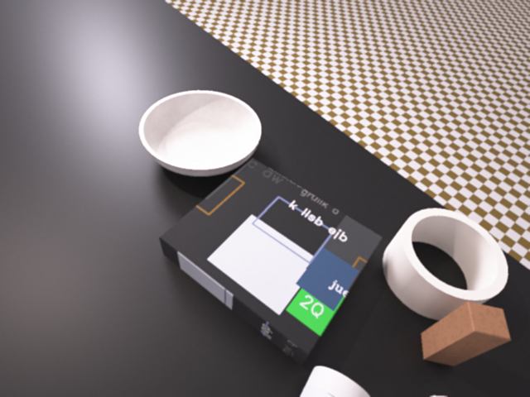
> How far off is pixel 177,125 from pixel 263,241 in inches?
8.2
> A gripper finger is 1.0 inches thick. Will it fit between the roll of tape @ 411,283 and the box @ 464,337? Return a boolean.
False
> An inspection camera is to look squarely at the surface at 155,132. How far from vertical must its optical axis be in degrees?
45
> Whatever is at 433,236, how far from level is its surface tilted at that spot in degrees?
90
